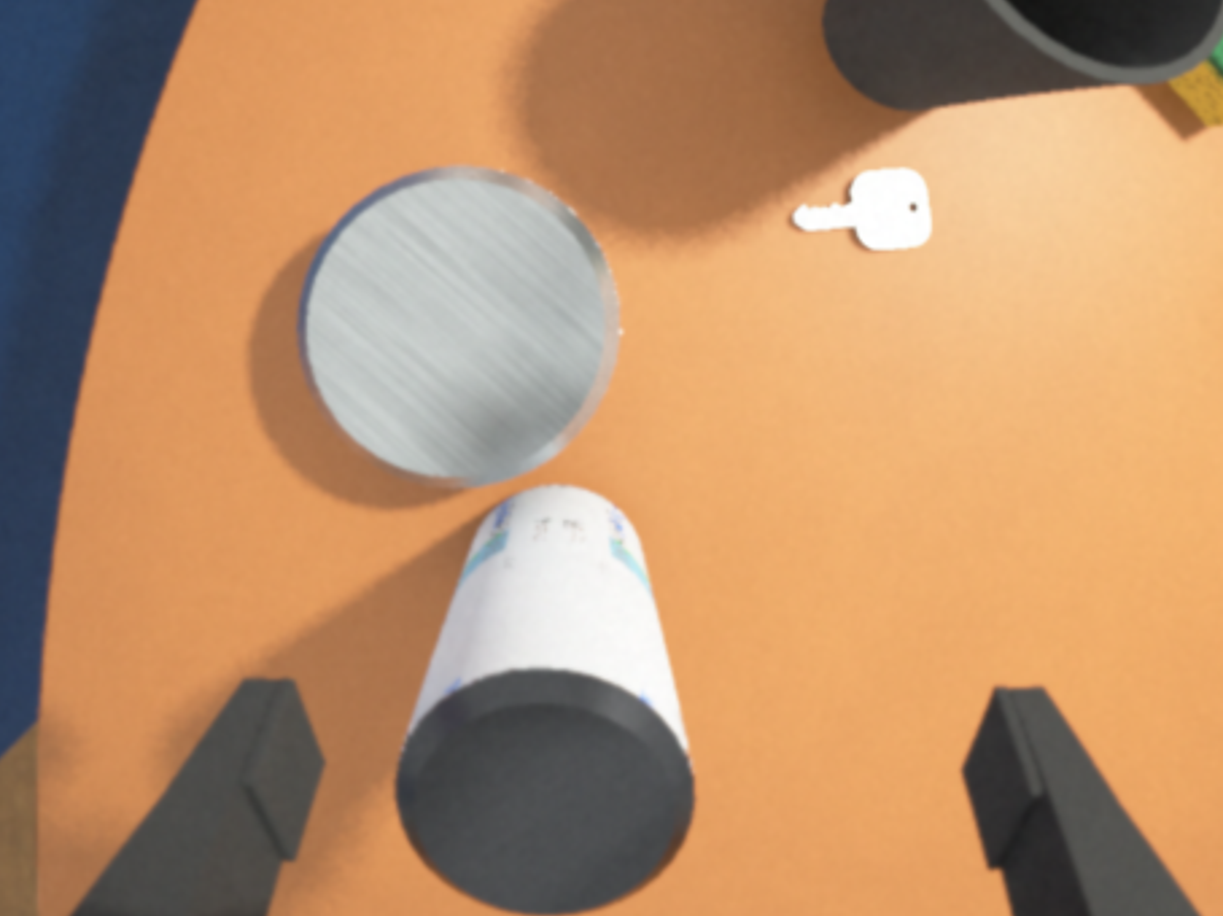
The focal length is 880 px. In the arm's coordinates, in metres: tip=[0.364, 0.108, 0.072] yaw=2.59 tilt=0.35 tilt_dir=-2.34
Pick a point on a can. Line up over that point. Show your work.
Can: at (548, 717)
Where the gripper would land: (604, 471)
Error right in the image: about -0.014 m
Error up in the image: about -0.010 m
Image right, in the arm's axes = (cos(yaw), sin(yaw)) = (cos(2.59), sin(2.59)) = (-0.852, 0.524)
Image up, in the arm's axes = (-sin(yaw), cos(yaw)) = (-0.524, -0.852)
Move = error right * image right + error up * image up = -0.014 * (-0.852, 0.524) + (-0.010) * (-0.524, -0.852) = (0.017, 0.001) m
New position = tip + move = (0.364, 0.108) + (0.017, 0.001) = (0.381, 0.109) m
Length of the move = sqrt(0.017^2 + 0.001^2) = 0.017 m
Lined up before moving (within 0.02 m)? 0.017 < 0.02, so yes
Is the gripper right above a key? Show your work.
Key: at (876, 211)
Where the gripper would land: (604, 471)
Error right in the image: about 0.080 m
Error up in the image: about 0.081 m
Image right, in the arm's axes = (cos(yaw), sin(yaw)) = (cos(2.59), sin(2.59)) = (-0.852, 0.524)
Image up, in the arm's axes = (-sin(yaw), cos(yaw)) = (-0.524, -0.852)
Move = error right * image right + error up * image up = 0.080 * (-0.852, 0.524) + 0.081 * (-0.524, -0.852) = (-0.111, -0.027) m
New position = tip + move = (0.364, 0.108) + (-0.111, -0.027) = (0.253, 0.081) m
Length of the move = sqrt((-0.111)^2 + (-0.027)^2) = 0.114 m
Lined up (within 0.02 m)? 0.114 >= 0.02, so no
